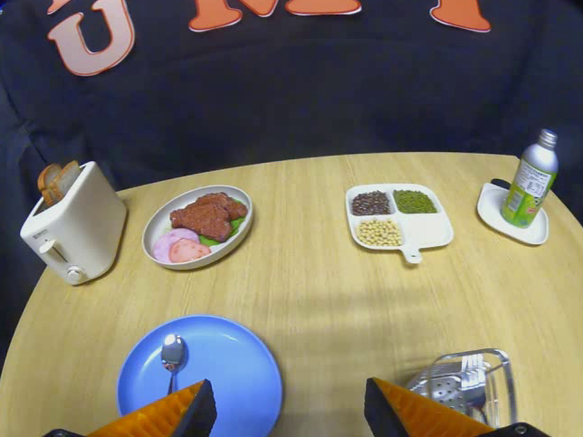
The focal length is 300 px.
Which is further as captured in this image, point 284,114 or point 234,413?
point 284,114

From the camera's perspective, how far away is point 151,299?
378 millimetres

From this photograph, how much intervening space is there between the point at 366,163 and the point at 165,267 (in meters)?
0.432

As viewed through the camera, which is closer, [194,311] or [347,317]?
[347,317]

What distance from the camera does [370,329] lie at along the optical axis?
0.292 meters

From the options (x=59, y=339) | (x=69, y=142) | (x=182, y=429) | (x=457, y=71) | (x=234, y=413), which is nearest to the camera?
(x=182, y=429)

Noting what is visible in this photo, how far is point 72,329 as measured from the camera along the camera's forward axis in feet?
1.141

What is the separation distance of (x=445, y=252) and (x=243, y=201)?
0.330 m

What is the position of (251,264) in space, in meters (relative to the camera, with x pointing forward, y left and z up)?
(0.405, 0.056, -0.073)

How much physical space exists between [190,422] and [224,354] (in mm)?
221

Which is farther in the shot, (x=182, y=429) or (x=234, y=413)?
(x=234, y=413)

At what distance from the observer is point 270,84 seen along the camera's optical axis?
0.573 metres

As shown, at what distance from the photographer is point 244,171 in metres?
0.629

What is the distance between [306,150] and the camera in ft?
2.227

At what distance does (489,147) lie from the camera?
1.991 feet

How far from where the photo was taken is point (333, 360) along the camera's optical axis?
269 mm

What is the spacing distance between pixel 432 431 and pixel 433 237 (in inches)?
13.34

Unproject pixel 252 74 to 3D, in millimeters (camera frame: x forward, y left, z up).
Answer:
(558, 80, 355)

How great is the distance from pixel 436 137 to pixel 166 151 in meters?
0.658

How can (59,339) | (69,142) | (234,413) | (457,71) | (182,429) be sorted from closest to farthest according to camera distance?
(182,429), (234,413), (59,339), (457,71), (69,142)

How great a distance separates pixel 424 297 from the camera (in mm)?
314

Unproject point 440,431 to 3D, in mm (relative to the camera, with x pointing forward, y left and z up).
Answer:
(68, -55, -83)

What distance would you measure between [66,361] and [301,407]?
1.187 ft
